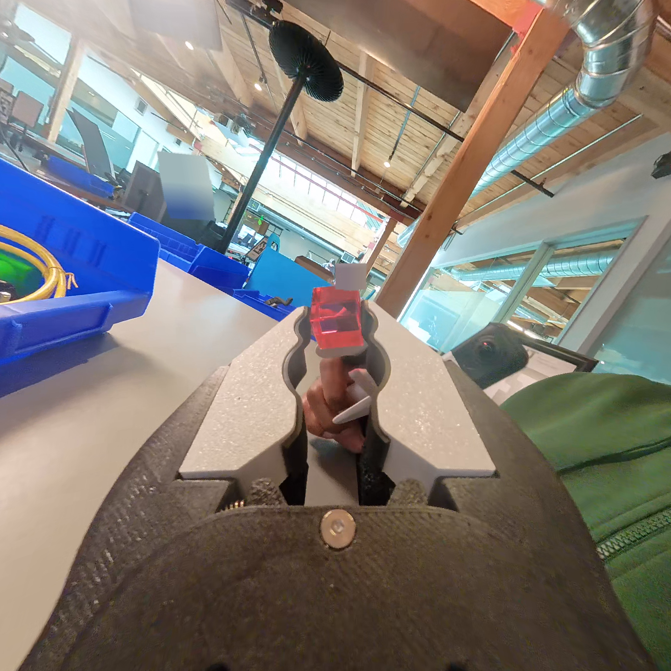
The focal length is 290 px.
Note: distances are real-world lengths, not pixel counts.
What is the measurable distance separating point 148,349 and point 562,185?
4135 millimetres

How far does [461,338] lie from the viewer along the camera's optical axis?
3.935 metres

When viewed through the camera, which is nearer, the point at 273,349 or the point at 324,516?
the point at 324,516

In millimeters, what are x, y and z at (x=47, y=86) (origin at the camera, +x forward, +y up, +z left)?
(4134, 3560, 4126)

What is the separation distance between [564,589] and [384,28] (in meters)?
2.615

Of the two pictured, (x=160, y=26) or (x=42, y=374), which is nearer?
(x=42, y=374)

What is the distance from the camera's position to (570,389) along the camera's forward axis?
1.100 feet

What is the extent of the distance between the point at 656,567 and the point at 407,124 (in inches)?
197.97

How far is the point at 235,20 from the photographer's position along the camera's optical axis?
3.786m

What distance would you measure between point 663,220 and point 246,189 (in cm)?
252.8

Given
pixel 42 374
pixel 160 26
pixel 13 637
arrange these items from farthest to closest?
pixel 160 26
pixel 42 374
pixel 13 637

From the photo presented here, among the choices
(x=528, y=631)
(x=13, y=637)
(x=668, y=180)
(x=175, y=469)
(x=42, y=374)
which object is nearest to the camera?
(x=528, y=631)

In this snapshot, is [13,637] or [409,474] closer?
[409,474]

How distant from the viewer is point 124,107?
4990 millimetres

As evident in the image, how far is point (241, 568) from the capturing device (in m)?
0.046

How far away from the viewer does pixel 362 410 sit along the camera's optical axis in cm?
18.3

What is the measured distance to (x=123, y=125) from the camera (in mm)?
5032

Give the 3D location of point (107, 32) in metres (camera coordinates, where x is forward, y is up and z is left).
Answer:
(4.320, 4.536, 3.416)

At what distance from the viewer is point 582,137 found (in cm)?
280.7

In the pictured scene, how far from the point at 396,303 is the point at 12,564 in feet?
5.930

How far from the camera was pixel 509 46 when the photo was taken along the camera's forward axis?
6.540 ft

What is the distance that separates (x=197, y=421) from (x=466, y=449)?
0.067 m

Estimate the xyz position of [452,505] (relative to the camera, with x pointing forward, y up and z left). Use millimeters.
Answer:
(58, -35, -24)
